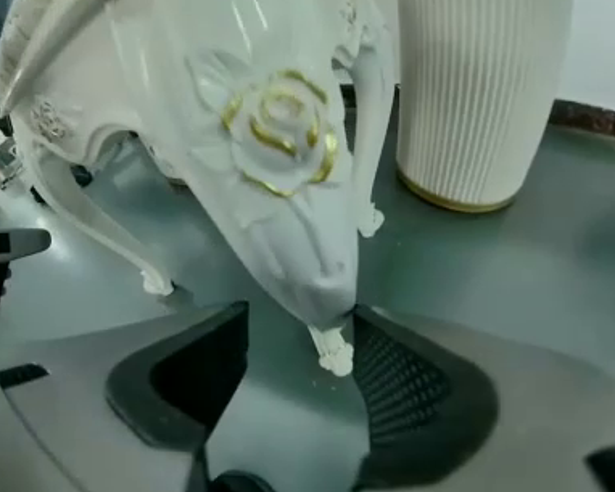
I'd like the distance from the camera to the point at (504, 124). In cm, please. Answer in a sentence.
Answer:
The point at (504, 124) lies at roughly 28.3 cm from the camera.
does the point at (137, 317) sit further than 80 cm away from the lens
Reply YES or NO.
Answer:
NO
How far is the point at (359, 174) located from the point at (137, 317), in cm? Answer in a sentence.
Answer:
The actual distance between the point at (359, 174) and the point at (137, 317) is close to 48.8 cm.
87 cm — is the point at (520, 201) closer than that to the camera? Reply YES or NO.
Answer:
YES
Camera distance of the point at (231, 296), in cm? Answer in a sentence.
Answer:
The point at (231, 296) lies at roughly 41.5 cm from the camera.
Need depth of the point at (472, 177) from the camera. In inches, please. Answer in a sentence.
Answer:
The range from the camera to the point at (472, 177) is 15.0 in.
